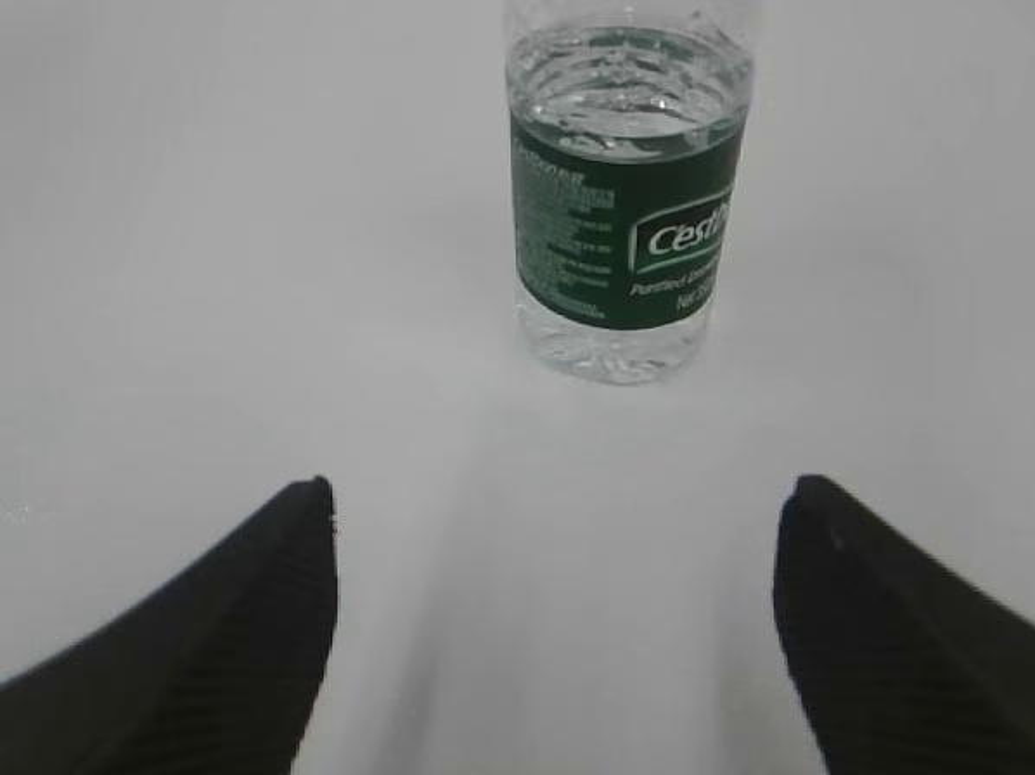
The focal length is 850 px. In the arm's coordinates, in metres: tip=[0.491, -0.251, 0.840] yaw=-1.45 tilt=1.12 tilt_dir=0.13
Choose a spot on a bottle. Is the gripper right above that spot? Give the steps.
Bottle: pixel (629, 38)
Spot straight below the gripper: (549, 697)
Error right in the image ~ 0.018 m
Error up in the image ~ 0.101 m
Image right, in the arm's axes = (cos(yaw), sin(yaw)) = (cos(-1.45), sin(-1.45)) = (0.121, -0.993)
Image up, in the arm's axes = (-sin(yaw), cos(yaw)) = (0.993, 0.121)
Move = error right * image right + error up * image up = 0.018 * (0.121, -0.993) + 0.101 * (0.993, 0.121) = (0.102, -0.006) m
Goal = tip + move = (0.491, -0.251) + (0.102, -0.006) = (0.593, -0.257) m
Distance to move = sqrt(0.102**2 + (-0.006)**2) = 0.102 m
Lined up (within 0.02 m)? 0.102 >= 0.02, so no
